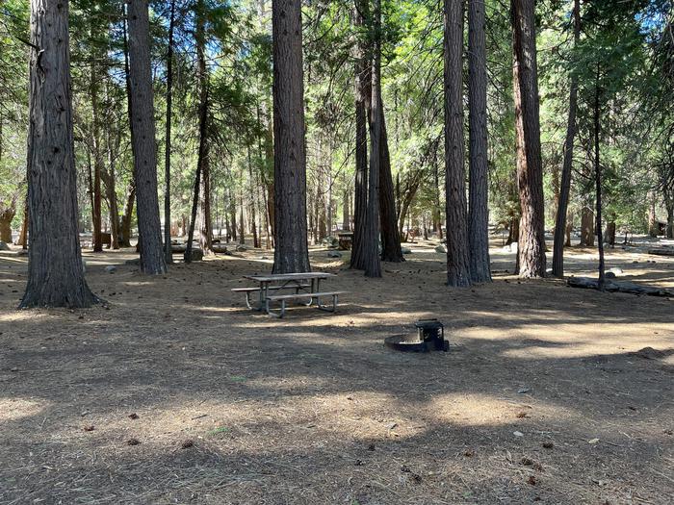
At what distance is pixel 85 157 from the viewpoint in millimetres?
23250

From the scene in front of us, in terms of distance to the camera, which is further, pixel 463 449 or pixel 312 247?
pixel 312 247

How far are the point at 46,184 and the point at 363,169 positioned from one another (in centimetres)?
926

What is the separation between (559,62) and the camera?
1143 cm

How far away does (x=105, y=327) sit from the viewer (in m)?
6.58

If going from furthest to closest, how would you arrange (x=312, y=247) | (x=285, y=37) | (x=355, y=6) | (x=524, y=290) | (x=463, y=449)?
(x=312, y=247) > (x=355, y=6) > (x=524, y=290) > (x=285, y=37) > (x=463, y=449)

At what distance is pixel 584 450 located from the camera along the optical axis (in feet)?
10.7

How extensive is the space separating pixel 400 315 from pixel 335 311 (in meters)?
1.10

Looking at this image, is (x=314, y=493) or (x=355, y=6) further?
(x=355, y=6)

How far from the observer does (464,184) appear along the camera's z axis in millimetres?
11383

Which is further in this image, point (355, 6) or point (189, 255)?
point (189, 255)

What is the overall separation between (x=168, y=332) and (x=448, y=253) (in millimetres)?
7042

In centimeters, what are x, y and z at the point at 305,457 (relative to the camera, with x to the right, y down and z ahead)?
(-19, 126, 306)

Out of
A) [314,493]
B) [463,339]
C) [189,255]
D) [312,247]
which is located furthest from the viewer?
[312,247]

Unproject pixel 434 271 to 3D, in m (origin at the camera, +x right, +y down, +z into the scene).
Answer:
(3.06, 0.60, 15.63)

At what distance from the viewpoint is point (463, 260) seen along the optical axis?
449 inches

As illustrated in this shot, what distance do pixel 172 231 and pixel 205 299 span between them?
55.1 metres

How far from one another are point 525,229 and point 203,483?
11.9 metres

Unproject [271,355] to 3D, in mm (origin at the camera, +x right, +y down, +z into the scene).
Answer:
(-724, 1130, 5480)

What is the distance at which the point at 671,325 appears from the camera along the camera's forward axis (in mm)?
8086

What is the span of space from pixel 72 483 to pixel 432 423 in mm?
2339

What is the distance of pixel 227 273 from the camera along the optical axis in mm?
14234

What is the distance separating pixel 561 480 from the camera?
9.34 feet
